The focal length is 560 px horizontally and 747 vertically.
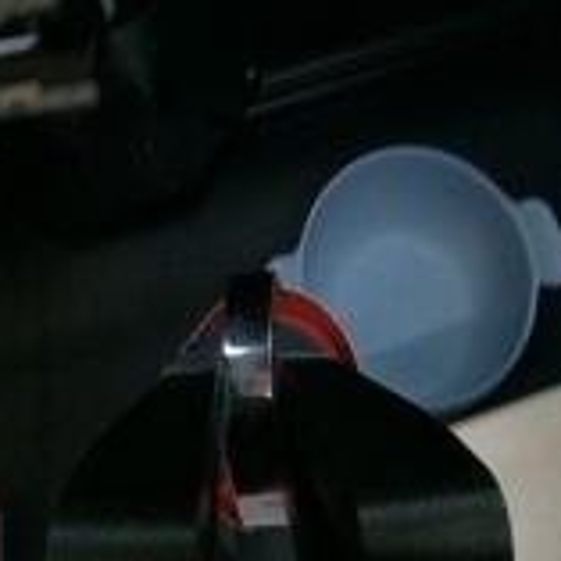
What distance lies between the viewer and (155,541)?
2.74 inches

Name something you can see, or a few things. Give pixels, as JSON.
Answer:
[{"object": "bowl", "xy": [419, 269]}]

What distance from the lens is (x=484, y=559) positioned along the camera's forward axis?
2.91 inches

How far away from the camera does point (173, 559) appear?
69 mm

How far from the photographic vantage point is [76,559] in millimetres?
68

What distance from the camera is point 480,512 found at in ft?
0.245

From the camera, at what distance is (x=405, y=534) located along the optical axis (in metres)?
0.073

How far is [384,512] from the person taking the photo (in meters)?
0.074
